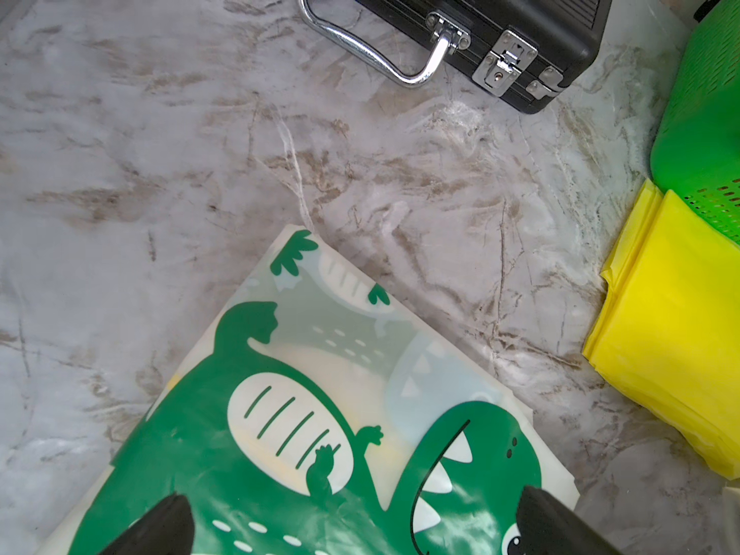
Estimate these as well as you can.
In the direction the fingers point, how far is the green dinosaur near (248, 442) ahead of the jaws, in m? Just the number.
0.054
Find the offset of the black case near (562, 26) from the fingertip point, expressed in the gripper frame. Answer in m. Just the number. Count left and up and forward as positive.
-0.135, 0.145, 0.217
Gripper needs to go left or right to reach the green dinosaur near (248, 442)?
left
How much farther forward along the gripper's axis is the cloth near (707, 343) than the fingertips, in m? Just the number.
0.183
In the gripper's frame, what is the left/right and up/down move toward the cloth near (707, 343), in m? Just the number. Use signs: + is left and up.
-0.295, -0.062
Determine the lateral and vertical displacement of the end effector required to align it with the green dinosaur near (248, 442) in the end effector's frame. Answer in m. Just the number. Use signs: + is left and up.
0.050, -0.033
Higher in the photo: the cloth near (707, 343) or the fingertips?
the cloth near (707, 343)
